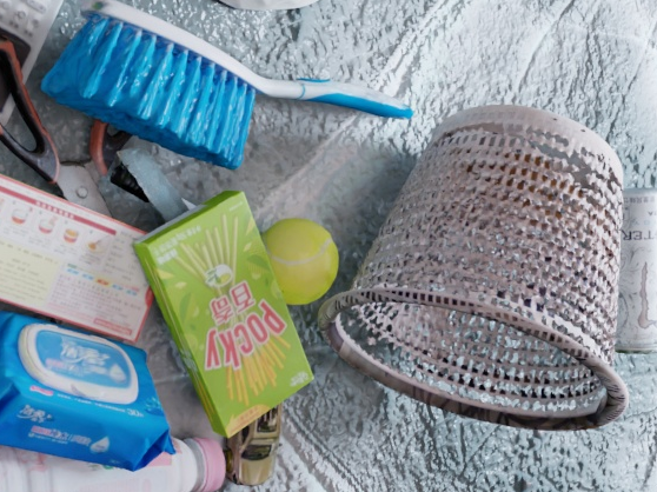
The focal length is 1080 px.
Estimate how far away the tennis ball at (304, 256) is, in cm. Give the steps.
Opposite edges: (289, 218), (317, 299)
True size ≈ 6.5 cm
Size in the image = √((317 − 289)² + (299 − 218)²) = 86 px
Distance from the camera = focal length × true size ÷ size in the image = 1080 × 6.5 ÷ 86 = 81.6 cm
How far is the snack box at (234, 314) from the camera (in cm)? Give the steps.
Opposite edges: (186, 212), (268, 411)
True size ≈ 15.2 cm
Size in the image = √((268 − 186)² + (411 − 212)²) = 215 px
Distance from the camera = focal length × true size ÷ size in the image = 1080 × 15.2 ÷ 215 = 76.4 cm
